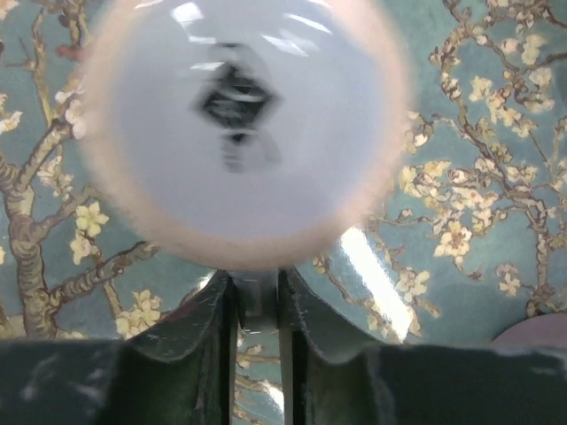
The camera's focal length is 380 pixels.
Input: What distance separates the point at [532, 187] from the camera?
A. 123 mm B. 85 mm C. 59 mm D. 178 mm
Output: D
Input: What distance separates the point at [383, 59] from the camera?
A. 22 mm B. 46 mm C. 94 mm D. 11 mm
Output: C
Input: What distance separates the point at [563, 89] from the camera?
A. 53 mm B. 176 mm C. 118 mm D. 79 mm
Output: B
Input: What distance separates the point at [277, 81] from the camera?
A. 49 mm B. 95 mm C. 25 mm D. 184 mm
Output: B
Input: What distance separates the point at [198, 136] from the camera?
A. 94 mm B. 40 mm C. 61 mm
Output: A
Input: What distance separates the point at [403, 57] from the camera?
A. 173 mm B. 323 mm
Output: A
